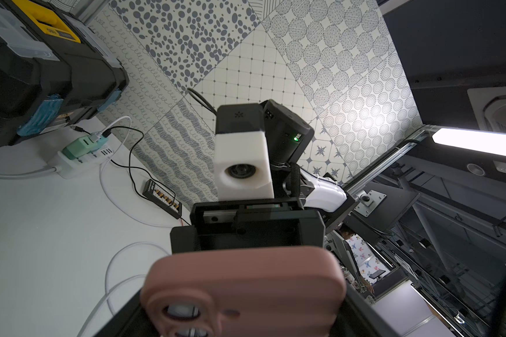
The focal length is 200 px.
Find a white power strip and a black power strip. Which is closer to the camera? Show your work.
White power strip: at (73, 167), depth ≈ 38.7 cm
Black power strip: at (155, 193), depth ≈ 58.3 cm
Depths: 38.7 < 58.3
Closer: white power strip
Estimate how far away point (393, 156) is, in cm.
77.4
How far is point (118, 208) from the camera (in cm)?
45.3
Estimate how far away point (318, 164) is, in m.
0.771
